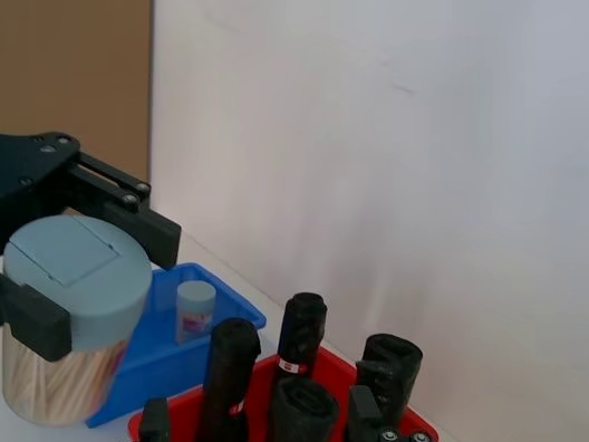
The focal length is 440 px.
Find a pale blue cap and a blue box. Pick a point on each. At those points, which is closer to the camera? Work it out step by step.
Pale blue cap: at (77, 259), depth ≈ 15.1 cm
Blue box: at (158, 367), depth ≈ 46.7 cm
Depths: 15.1 < 46.7
Closer: pale blue cap
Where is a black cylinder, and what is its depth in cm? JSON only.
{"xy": [221, 434], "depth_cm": 39.1}
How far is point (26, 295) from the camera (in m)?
0.127
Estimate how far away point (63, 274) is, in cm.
14.4
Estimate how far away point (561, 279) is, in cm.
39.3
